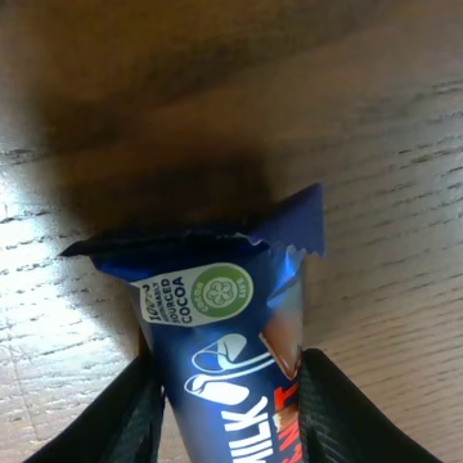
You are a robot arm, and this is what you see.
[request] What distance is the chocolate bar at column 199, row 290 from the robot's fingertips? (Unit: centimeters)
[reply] About 3.6 centimeters from the chocolate bar at column 199, row 290.
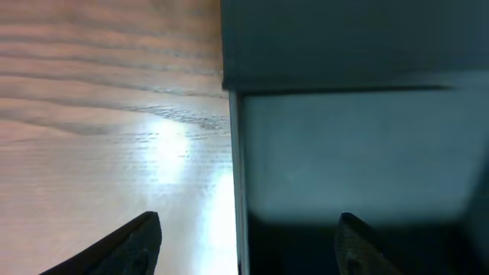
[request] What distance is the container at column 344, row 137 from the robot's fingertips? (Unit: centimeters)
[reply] About 11.9 centimeters from the container at column 344, row 137.
